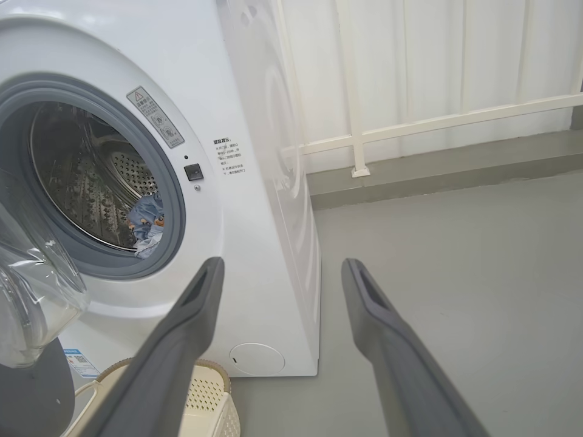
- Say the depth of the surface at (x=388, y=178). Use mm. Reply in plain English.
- In this image, the depth of the surface at (x=388, y=178) is roughly 1245 millimetres.
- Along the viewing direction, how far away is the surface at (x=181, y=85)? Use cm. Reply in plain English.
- The surface at (x=181, y=85) has a depth from the camera of 34.5 centimetres.
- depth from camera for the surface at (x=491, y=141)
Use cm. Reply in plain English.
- In camera coordinates, the surface at (x=491, y=141) has a depth of 133.5 centimetres.
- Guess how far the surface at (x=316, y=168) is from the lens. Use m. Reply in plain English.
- Looking through the camera, the surface at (x=316, y=168) is about 1.437 metres away.
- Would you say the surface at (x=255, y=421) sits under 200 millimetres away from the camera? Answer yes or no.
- No.
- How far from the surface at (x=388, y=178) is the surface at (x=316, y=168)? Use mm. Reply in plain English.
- A straight line from the surface at (x=316, y=168) to the surface at (x=388, y=178) would be 348 millimetres long.
